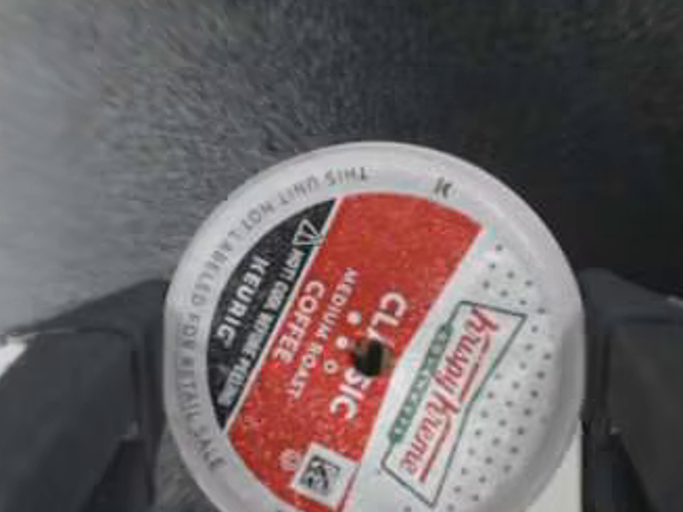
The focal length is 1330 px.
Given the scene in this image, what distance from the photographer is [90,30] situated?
212 mm

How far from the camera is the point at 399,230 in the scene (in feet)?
0.384

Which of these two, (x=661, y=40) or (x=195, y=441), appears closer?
(x=195, y=441)

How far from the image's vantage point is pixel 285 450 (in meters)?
0.118

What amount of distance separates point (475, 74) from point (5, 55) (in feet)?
0.243

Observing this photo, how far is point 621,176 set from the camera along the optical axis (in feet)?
0.680

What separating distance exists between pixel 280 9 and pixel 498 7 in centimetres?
3.4

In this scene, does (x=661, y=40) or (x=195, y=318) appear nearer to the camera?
(x=195, y=318)

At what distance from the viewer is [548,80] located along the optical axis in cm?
20.9

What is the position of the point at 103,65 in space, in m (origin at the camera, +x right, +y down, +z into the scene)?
(-0.037, -0.030, 0.212)

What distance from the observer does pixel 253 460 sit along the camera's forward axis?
4.65 inches

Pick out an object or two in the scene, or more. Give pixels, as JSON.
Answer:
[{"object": "coffee capsule", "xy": [372, 354]}]

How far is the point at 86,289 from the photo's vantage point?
0.208 metres

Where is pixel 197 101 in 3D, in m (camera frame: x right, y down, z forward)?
(-0.023, -0.024, 0.211)

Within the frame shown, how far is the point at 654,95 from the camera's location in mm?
208

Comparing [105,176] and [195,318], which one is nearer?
[195,318]

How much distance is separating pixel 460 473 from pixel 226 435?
21mm
